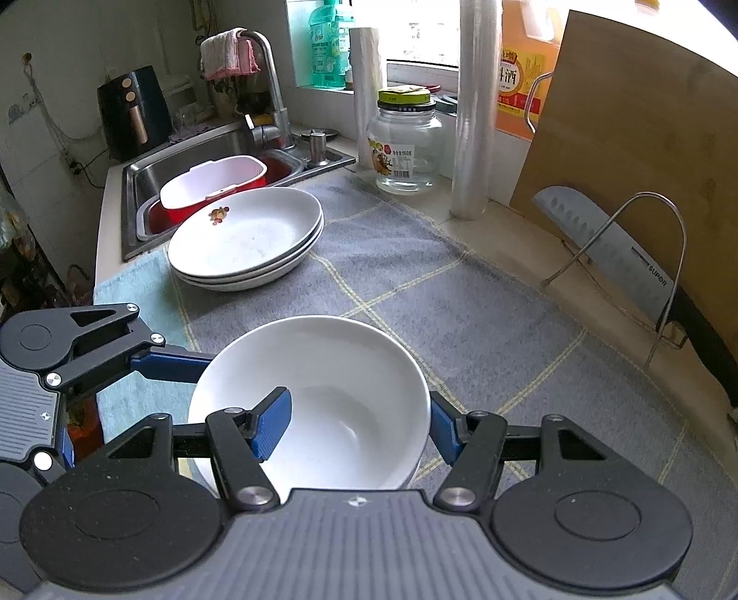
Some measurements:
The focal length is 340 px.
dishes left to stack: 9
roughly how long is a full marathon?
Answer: A marathon is about 42.2 km long.
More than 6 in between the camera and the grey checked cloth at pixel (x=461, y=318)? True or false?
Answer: True.
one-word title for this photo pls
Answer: Kitchen
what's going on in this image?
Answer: A robot gripper is positioned around a white bowl on a cloth-covered kitchen counter, with plates, a sink, a jar and a knife nearby.
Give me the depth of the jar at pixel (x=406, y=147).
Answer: 16.9 in.
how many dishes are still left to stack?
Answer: 9 dishes
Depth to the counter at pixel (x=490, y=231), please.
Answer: 16.2 in.
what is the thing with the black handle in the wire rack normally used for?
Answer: Cutting and chopping food
